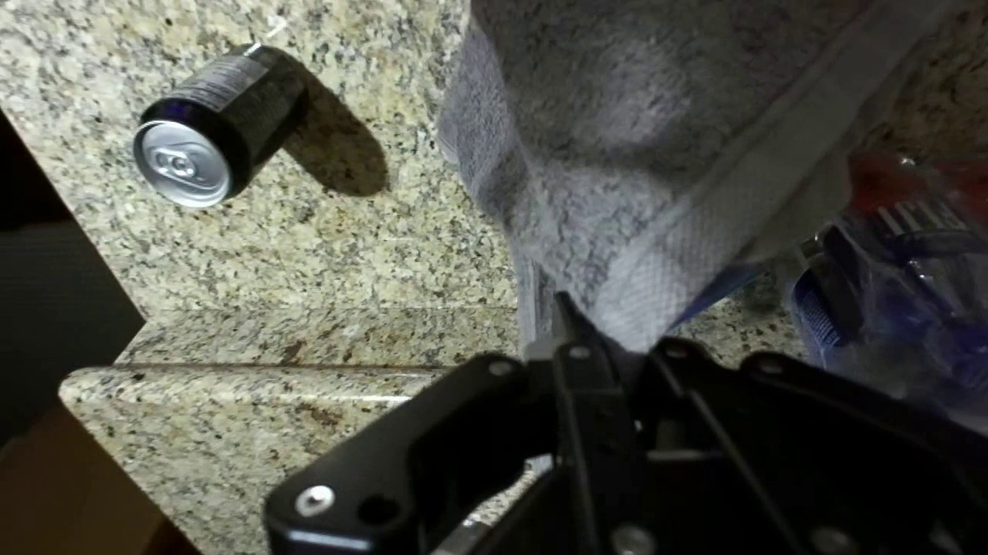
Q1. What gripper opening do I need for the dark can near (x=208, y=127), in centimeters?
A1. about 6.7 cm

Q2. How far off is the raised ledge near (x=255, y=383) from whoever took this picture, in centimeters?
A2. about 47.5 cm

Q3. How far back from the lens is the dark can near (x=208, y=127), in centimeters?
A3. about 31.2 cm

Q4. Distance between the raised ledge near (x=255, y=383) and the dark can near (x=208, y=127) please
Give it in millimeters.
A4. about 240 mm

